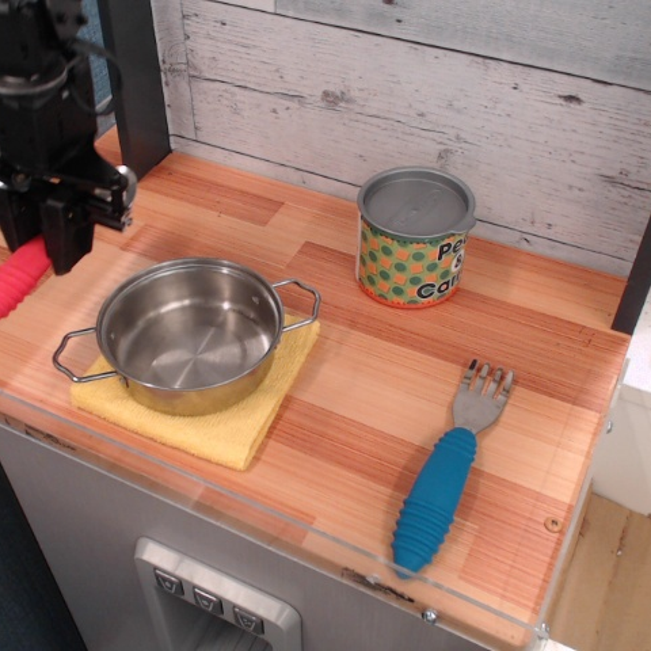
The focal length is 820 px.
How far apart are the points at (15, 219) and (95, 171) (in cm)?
6.0
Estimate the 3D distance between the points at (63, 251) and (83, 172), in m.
0.05
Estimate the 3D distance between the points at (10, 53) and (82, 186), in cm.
7.3
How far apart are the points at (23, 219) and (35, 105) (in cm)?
8.1
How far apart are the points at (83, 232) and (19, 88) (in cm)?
9.7
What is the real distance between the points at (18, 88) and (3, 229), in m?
0.09
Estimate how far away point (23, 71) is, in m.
0.37
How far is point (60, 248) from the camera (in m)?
0.43
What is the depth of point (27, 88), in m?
0.37
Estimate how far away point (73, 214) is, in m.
0.42
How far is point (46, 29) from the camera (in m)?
0.37
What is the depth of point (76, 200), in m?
0.41
